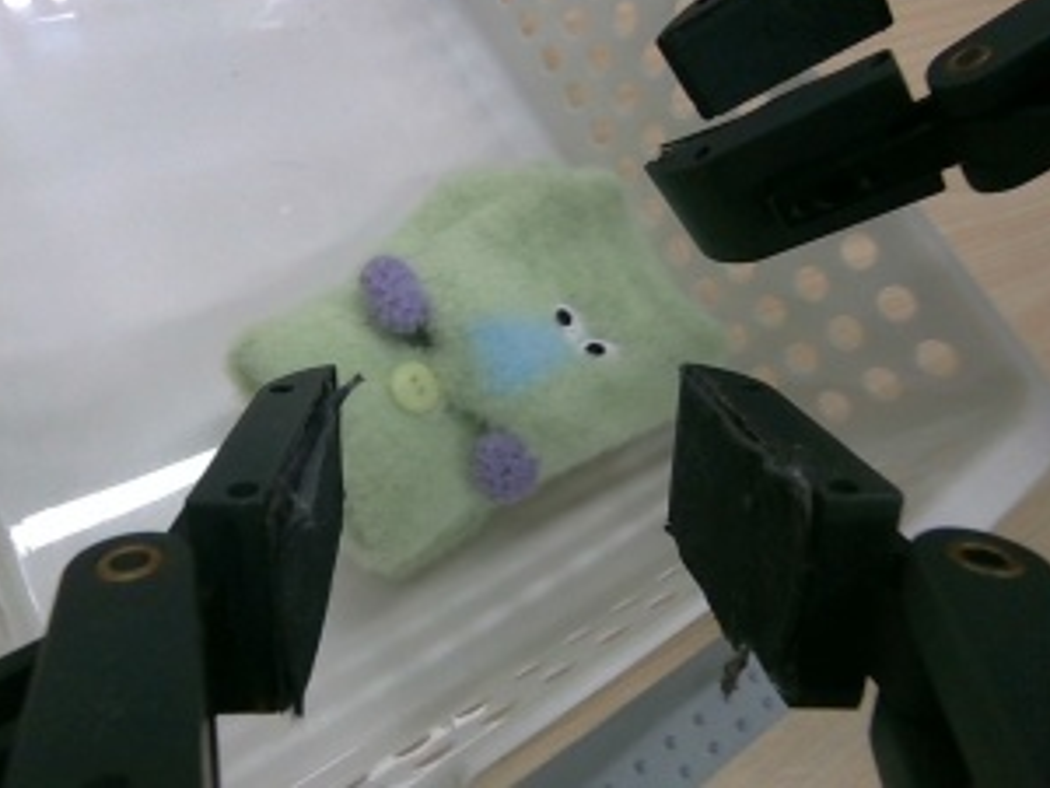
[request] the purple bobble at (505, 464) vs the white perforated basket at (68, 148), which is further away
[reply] The white perforated basket.
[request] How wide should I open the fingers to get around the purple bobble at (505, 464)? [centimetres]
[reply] 1.4 centimetres.
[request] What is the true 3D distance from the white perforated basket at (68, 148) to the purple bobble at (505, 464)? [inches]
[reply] 5.9 inches.
